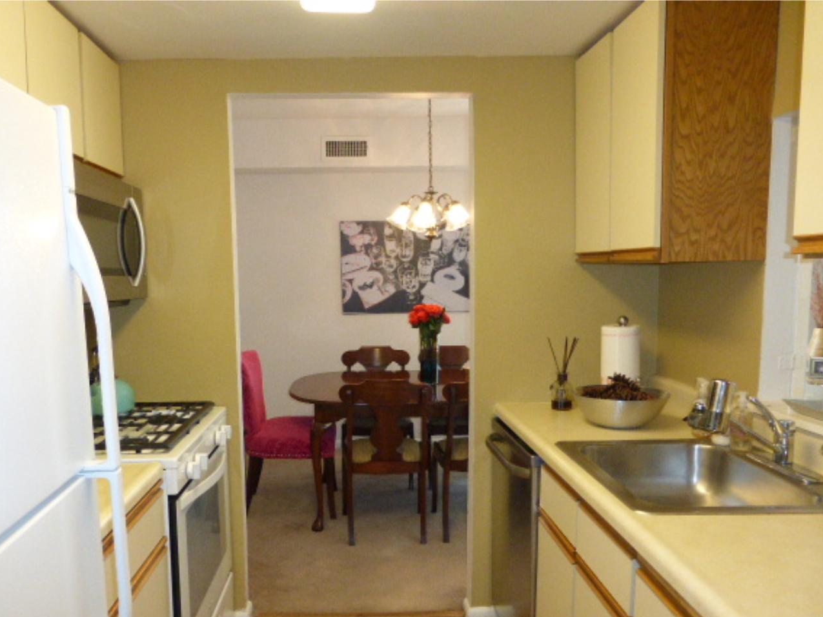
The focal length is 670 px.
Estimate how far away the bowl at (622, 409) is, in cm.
223.9
